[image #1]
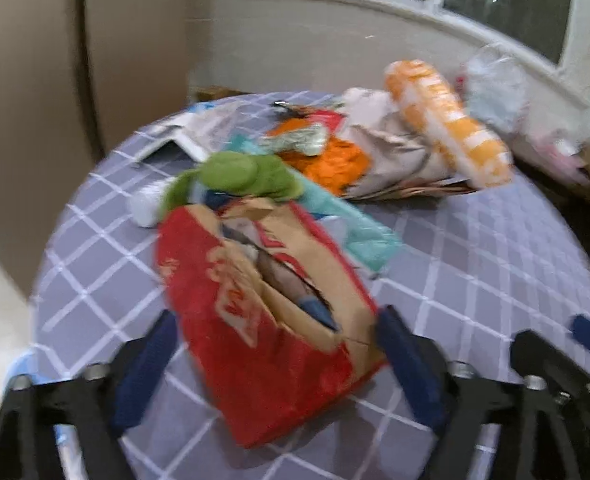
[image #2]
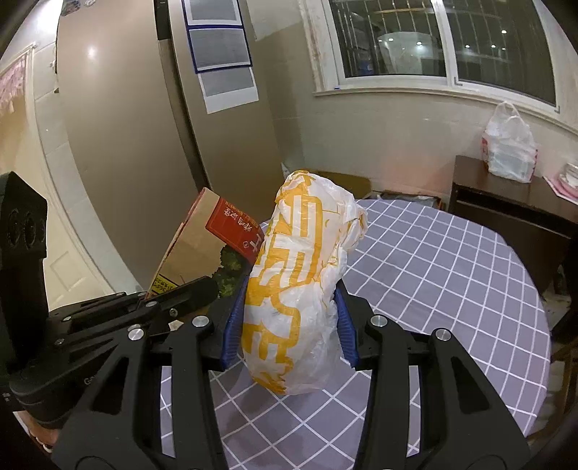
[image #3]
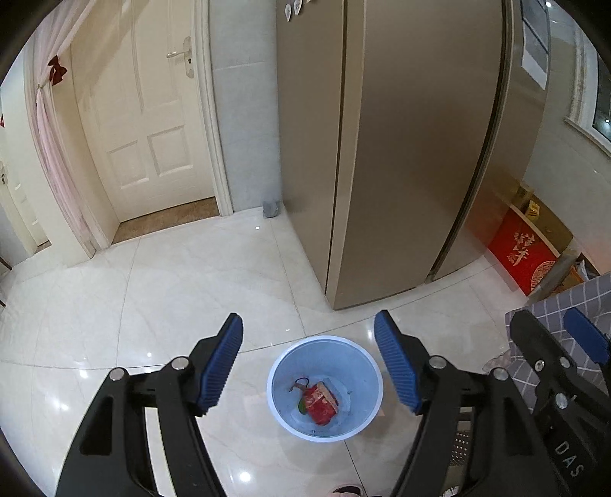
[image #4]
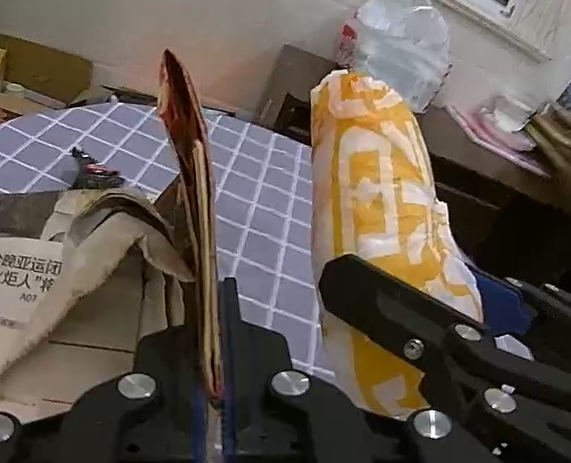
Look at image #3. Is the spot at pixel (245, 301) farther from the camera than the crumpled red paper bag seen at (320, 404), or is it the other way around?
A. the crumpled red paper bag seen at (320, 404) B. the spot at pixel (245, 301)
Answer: B. the spot at pixel (245, 301)
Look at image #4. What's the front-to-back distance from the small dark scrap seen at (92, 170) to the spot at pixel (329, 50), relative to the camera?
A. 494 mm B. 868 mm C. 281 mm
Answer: B. 868 mm
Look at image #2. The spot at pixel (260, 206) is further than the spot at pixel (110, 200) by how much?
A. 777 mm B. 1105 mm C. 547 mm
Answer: C. 547 mm
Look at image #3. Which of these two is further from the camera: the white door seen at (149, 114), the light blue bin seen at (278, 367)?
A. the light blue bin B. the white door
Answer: B. the white door
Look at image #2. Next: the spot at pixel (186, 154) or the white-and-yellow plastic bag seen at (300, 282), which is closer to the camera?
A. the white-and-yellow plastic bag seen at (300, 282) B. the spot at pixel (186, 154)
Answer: A. the white-and-yellow plastic bag seen at (300, 282)
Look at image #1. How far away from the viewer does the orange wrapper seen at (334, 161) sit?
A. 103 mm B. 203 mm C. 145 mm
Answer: B. 203 mm
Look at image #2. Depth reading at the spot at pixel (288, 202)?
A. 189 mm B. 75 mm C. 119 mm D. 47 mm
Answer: C. 119 mm
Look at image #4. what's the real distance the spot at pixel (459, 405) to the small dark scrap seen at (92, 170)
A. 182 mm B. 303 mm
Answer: B. 303 mm
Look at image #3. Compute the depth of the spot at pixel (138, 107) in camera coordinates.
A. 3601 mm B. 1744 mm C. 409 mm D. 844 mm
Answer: D. 844 mm
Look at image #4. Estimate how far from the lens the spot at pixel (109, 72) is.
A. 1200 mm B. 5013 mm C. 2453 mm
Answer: A. 1200 mm
